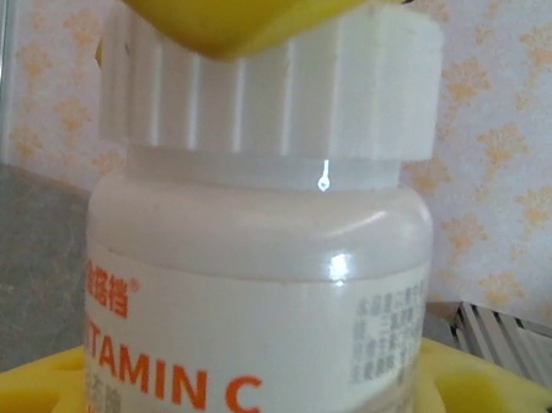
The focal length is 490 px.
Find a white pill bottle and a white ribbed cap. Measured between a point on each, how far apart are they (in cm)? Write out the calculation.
White pill bottle: at (260, 239), depth ≈ 4.9 cm
White ribbed cap: at (349, 89), depth ≈ 5.1 cm
Offset across the image ≈ 1.8 cm
Depth offset = 5.1 - 4.9 = 0.2 cm
Distance = sqrt(offset across the image^2 + depth offset^2) = sqrt(1.8^2 + 0.2^2) = 1.8 cm
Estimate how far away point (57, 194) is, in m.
0.66
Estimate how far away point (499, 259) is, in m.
0.63
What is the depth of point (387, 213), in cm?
5.5
